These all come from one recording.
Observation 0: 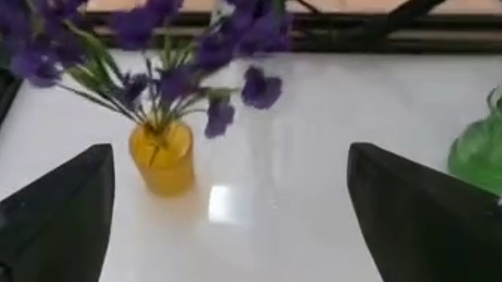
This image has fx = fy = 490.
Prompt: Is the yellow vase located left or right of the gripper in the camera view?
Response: left

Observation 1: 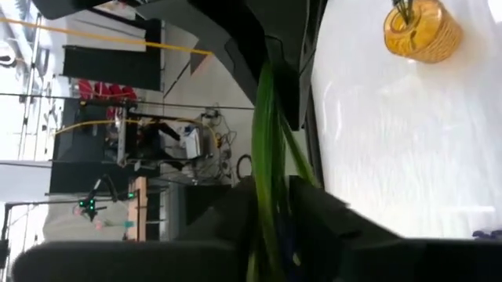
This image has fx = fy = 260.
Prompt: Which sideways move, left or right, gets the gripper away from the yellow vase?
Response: left

